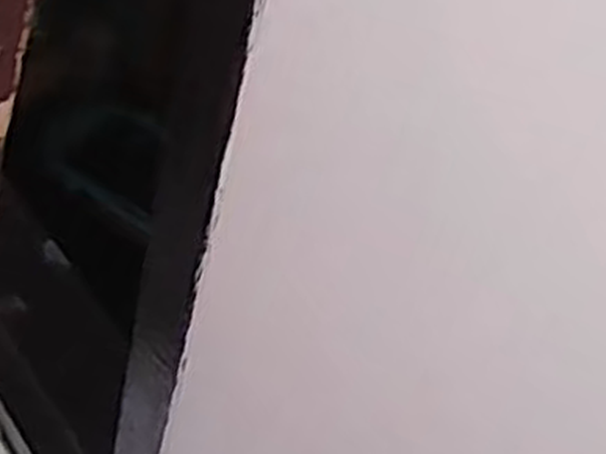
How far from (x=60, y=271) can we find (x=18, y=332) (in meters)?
0.083

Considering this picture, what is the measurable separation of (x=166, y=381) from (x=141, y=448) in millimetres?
79

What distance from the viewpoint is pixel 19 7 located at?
0.392m

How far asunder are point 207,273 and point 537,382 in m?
0.157

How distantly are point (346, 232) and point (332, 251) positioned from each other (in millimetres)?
16

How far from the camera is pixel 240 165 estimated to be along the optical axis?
1.504ft

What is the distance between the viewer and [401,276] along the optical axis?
1.492 feet

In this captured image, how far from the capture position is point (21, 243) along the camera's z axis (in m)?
0.942

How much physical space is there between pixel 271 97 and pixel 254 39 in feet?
0.083

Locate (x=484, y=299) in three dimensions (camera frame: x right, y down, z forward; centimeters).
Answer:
(7.1, 3.0, 43.7)

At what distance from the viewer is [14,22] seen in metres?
0.394

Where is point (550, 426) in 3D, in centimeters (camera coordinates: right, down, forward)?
(10.2, 8.5, 46.6)

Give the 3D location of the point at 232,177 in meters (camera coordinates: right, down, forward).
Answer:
(-0.033, -0.022, 0.465)

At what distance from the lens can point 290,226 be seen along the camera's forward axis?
465 mm

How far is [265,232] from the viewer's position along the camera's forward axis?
18.68 inches

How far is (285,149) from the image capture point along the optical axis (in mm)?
439

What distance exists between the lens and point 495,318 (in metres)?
0.442
